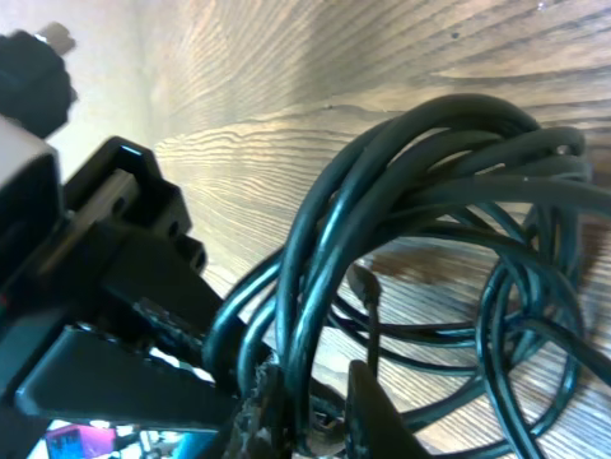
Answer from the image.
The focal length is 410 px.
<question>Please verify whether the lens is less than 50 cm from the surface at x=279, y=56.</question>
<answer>Yes.</answer>
